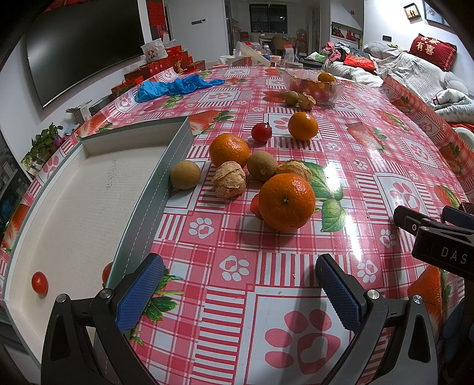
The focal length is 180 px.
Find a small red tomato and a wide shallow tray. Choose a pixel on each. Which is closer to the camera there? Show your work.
Small red tomato: pixel (262, 130), depth ≈ 19.0 cm
Wide shallow tray: pixel (97, 211), depth ≈ 15.0 cm
Depths: 15.0 < 19.0
Closer: wide shallow tray
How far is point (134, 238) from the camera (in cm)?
10.3
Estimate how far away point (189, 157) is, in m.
0.195
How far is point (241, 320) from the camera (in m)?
0.095
